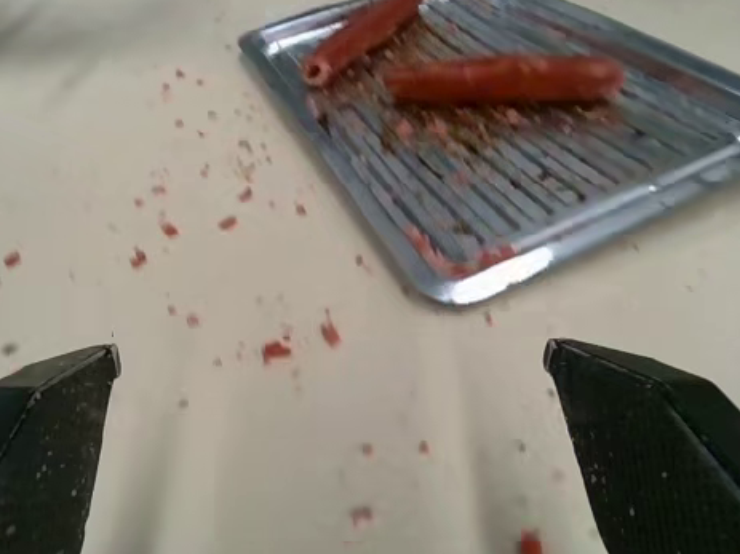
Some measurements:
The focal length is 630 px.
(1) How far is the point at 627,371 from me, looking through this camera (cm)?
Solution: Roughly 8.5 cm.
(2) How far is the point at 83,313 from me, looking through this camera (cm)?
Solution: Roughly 20.1 cm.
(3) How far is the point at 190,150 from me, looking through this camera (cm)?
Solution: Roughly 27.1 cm.
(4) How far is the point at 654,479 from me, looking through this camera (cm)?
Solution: Roughly 7.7 cm.
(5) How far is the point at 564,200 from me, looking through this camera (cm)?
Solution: Roughly 22.2 cm.
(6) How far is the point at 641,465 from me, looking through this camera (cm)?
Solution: Roughly 8.0 cm.
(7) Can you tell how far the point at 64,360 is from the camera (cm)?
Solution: That's 8.6 cm.
